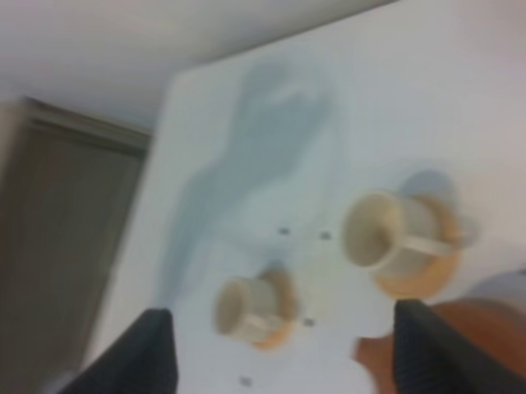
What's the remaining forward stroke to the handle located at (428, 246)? 6.3 inches.
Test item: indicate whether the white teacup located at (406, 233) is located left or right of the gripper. Right.
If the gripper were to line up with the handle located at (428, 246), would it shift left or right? Right.
